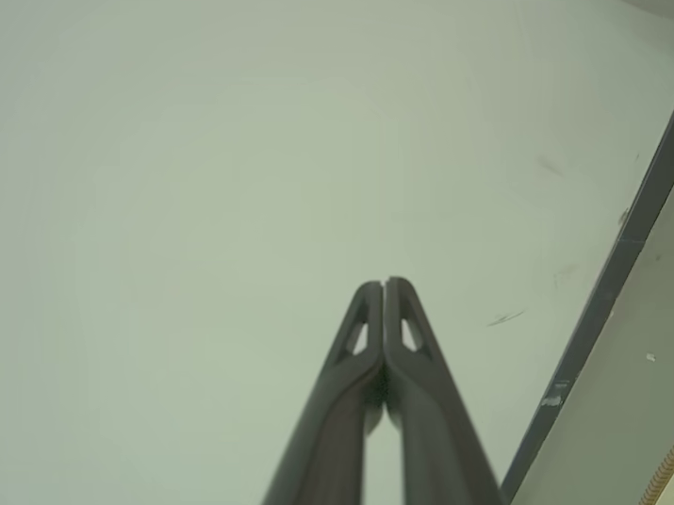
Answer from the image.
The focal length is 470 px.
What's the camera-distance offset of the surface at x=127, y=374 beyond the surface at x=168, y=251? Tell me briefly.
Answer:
Roughly 11.1 centimetres.
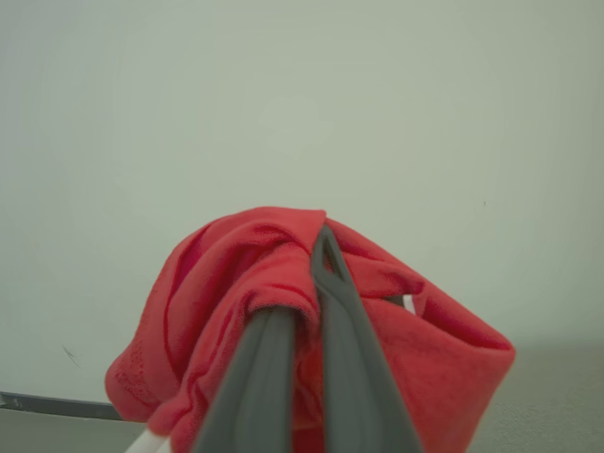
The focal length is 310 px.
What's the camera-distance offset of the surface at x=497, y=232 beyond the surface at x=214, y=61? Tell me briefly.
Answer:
Roughly 9.0 centimetres.
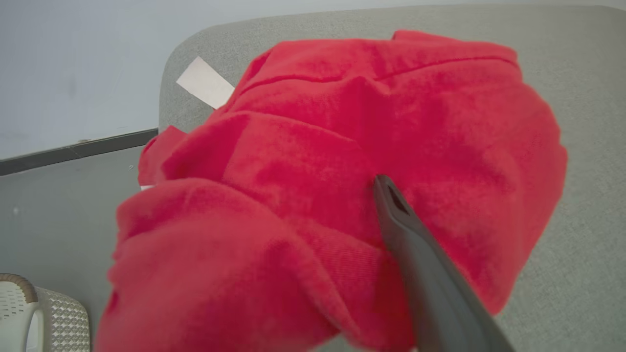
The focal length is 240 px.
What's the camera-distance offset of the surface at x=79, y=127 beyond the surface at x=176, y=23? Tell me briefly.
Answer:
Roughly 12.0 centimetres.
